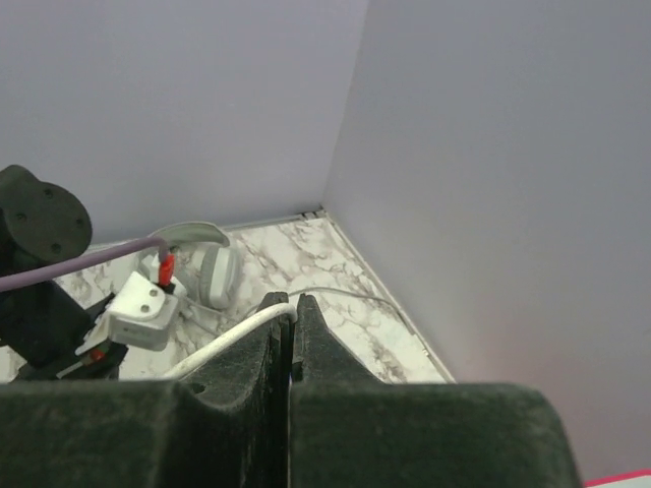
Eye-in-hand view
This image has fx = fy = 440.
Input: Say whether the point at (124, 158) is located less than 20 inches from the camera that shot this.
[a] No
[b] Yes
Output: a
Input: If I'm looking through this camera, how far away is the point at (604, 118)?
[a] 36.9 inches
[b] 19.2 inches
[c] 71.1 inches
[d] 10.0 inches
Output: b
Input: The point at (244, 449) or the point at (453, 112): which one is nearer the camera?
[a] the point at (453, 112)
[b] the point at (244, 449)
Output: b
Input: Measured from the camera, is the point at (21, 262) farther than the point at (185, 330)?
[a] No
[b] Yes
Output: a
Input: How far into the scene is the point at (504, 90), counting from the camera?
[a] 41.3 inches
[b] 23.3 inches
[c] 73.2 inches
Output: b
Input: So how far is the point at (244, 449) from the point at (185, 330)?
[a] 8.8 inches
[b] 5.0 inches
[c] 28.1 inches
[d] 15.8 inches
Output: c
